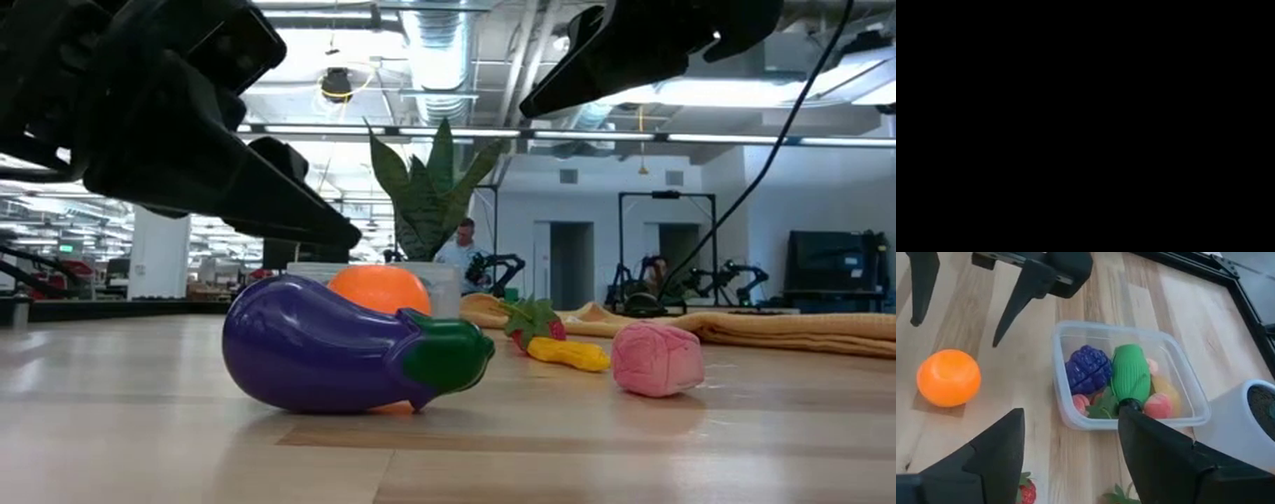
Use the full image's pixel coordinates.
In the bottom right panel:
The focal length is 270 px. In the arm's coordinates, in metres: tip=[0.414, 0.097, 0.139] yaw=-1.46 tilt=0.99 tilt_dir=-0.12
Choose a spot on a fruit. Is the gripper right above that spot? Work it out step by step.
Fruit: at (948, 376)
Spot straight below the gripper: (999, 487)
Offset right in the picture ≈ -0.058 m
Offset up in the picture ≈ 0.074 m
Picture right, in the arm's axes = (cos(yaw), sin(yaw)) = (cos(-1.46), sin(-1.46)) = (0.111, -0.994)
Picture up, in the arm's axes = (-sin(yaw), cos(yaw)) = (0.994, 0.111)
Move = offset right * picture right + offset up * picture up = -0.058 * (0.111, -0.994) + 0.074 * (0.994, 0.111) = (0.067, 0.066) m
Goal = tip + move = (0.414, 0.097) + (0.067, 0.066) = (0.481, 0.163) m
Length of the move = sqrt(0.067^2 + 0.066^2) = 0.094 m
Lined up (within 0.02 m)? 0.094 >= 0.02, so no
